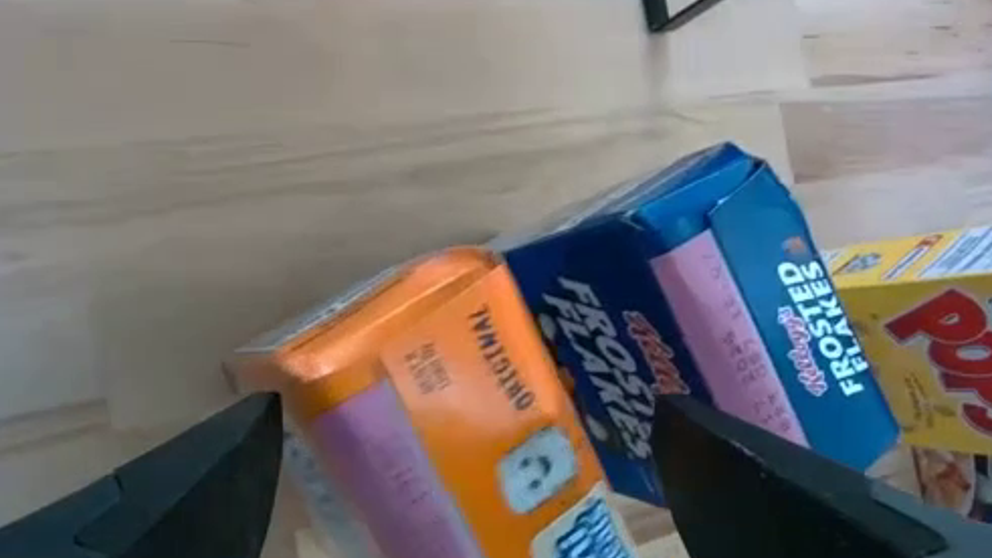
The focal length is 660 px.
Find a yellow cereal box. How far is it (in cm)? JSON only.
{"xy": [948, 294], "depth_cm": 21.4}
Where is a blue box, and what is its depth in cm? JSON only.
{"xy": [675, 275], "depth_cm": 12.1}
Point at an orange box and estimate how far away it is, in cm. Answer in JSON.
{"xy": [409, 368], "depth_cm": 10.4}
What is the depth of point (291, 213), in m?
0.219
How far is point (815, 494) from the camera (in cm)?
7.0
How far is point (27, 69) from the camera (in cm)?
19.4
